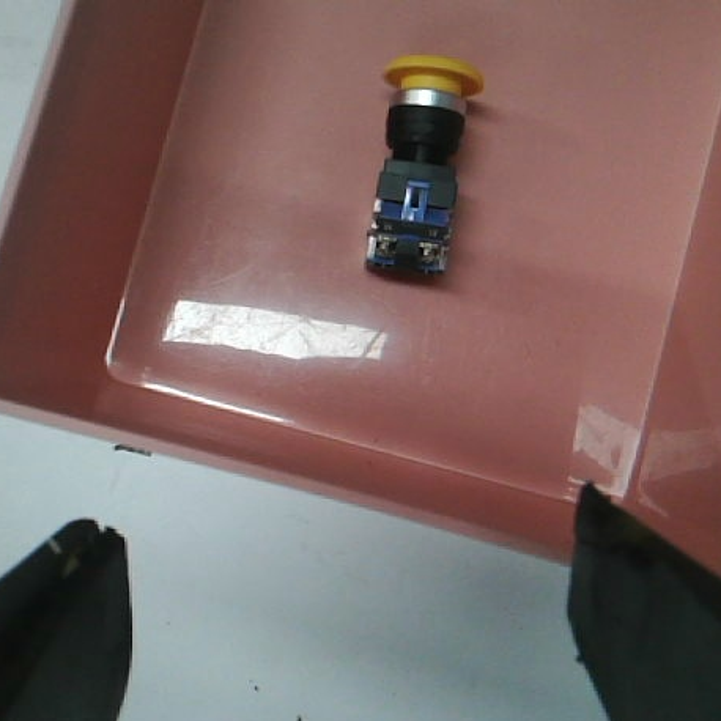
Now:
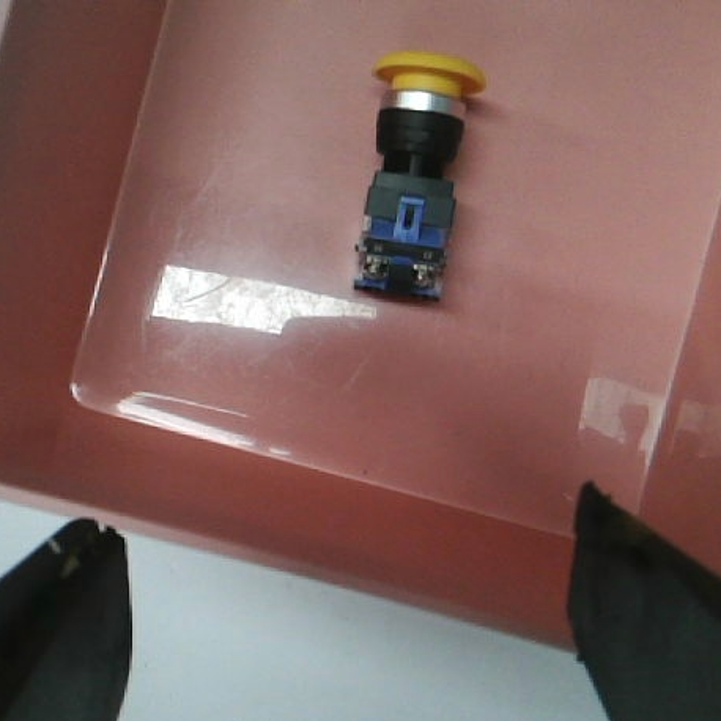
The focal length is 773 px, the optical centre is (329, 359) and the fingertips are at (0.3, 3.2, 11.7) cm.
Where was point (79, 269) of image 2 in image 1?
[117, 253]
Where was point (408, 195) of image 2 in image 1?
[415, 180]
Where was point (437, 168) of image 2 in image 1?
[441, 156]
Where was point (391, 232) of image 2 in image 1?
[399, 212]
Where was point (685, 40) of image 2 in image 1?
[664, 48]
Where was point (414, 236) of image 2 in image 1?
[421, 216]
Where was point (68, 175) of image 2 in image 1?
[111, 163]
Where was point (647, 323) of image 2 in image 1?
[635, 304]
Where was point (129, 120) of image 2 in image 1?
[164, 121]
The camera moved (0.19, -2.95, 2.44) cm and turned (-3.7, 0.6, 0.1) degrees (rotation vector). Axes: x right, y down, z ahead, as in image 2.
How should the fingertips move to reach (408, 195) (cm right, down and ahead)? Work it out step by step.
In image 1: (415, 180)
Lens distortion: small
Without the rotation = (415, 180) rotated by (3.7, -0.6, -0.1) degrees = (408, 127)
Disparity in y = 127 - 195 = -68 px
Pixels from centre = 127 - 359 = -232 px
Depth = (focal length · move down - pixels from centre · move ahead) / disparity = (773 · (-2.95) - (-232) · 2.44) / (-68) = (-2280.35 - (-566.08)) / (-68) = -1714.27 / (-68) = 25.2 cm
Right of the camera = (x - centre x) · depth / focal length = (408 - 329) · 25.2 / 773 = 2.6 cm
Down from the camera = (y - centre y) · depth / focal length = (195 - 359) · 25.2 / 773 = -5.3 cm
Offset = (right, down, depth) - fingertips = (2.6, -5.3, 25.2) - (0.3, 3.2, 11.7) = (2.3, -8.5, 13.5) cm
Between the fingers? no
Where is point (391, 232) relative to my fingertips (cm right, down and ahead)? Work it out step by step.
In image 1: (399, 212)
Lens distortion: small
Without the rotation = (399, 212) rotated by (3.7, -0.6, -0.1) degrees = (391, 160)
Disparity in y = 160 - 232 = -72 px
Pixels from centre = 160 - 359 = -199 px
Depth = (focal length · move down - pixels from centre · move ahead) / disparity = (773 · (-2.95) - (-199) · 2.44) / (-72) = (-2280.35 - (-485.56)) / (-72) = -1794.79 / (-72) = 24.9 cm
Right of the camera = (x - centre x) · depth / focal length = (391 - 329) · 24.9 / 773 = 2.0 cm
Down from the camera = (y - centre y) · depth / focal length = (232 - 359) · 24.9 / 773 = -4.1 cm
Offset = (right, down, depth) - fingertips = (2.0, -4.1, 24.9) - (0.3, 3.2, 11.7) = (1.7, -7.3, 13.2) cm
Between the fingers? no
